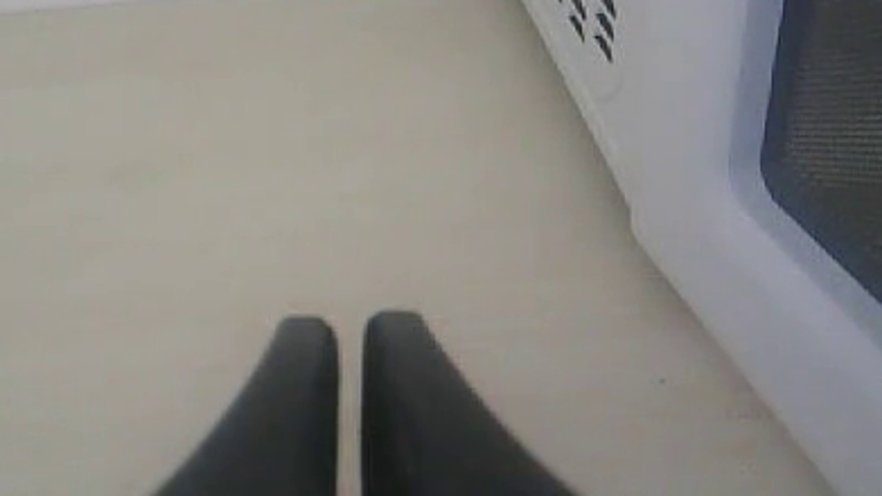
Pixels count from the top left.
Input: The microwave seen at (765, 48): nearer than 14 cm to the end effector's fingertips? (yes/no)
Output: No.
